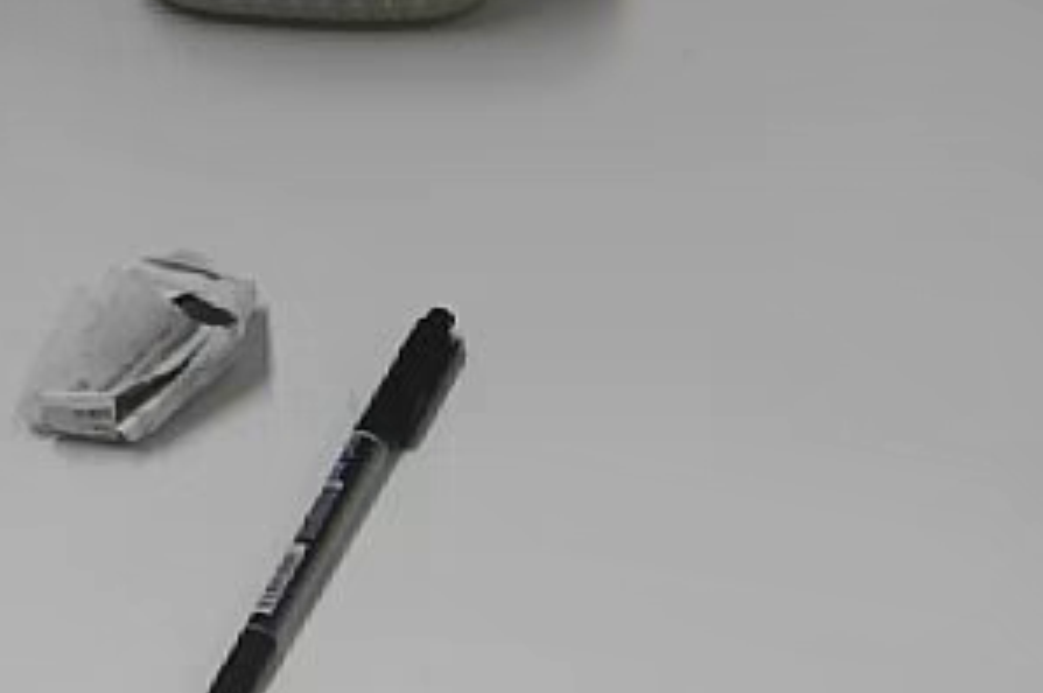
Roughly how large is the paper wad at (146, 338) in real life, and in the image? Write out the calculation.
Actual span ≈ 5.6 cm
Opposite edges: (92, 440), (191, 255)
Span in pixels = √((191 - 92)² + (440 - 255)²) = 210 px
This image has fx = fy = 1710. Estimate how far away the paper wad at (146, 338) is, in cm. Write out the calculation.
Depth = focal length · actual span / span in pixels = 1710 · 5.6 / 210 = 45.6 cm
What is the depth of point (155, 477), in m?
0.437
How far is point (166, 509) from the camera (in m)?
0.431
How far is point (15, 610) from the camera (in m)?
0.412
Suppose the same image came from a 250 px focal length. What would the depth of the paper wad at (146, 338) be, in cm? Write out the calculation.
Depth = focal length · actual span / span in pixels = 250 · 5.6 / 210 = 6.7 cm
